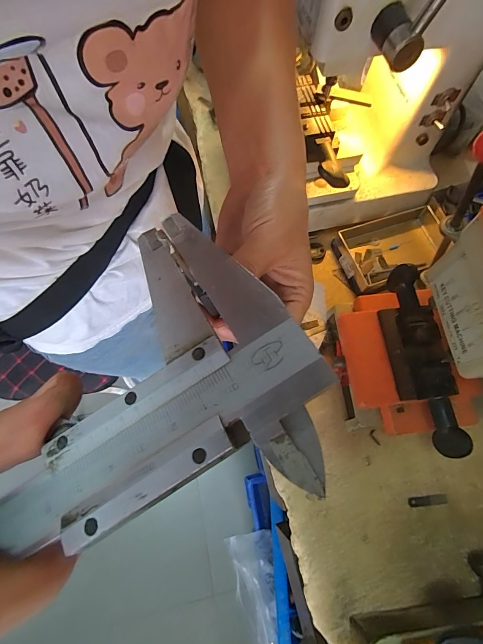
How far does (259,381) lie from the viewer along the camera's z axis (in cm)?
8.7

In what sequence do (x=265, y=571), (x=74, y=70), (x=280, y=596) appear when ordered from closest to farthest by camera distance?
(x=74, y=70) < (x=280, y=596) < (x=265, y=571)

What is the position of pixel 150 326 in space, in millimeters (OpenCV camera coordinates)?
(-132, 7, 475)

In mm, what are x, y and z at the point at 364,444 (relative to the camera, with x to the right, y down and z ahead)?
(152, 152, 405)

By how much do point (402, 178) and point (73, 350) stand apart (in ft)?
1.639

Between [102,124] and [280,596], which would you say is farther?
[280,596]

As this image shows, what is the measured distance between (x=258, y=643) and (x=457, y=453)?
0.620 m

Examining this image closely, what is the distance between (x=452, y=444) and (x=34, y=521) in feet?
1.111

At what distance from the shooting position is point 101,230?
28.2 cm

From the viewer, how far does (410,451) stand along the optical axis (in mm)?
404

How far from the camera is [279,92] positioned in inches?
8.47

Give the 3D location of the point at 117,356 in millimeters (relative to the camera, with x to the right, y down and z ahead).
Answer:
(-171, 48, 453)

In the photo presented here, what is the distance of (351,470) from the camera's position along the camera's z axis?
394 millimetres

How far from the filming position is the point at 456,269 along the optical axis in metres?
0.266

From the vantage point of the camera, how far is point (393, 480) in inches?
15.45

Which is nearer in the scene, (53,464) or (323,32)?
(53,464)

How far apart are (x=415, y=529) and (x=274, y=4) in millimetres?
512

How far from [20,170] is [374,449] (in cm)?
43.2

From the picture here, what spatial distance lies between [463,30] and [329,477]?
1.651ft

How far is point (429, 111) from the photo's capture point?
409 millimetres

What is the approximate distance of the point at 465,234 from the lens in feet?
0.821

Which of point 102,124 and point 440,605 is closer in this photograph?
point 102,124

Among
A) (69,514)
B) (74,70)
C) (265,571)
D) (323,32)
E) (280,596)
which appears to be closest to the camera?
(69,514)
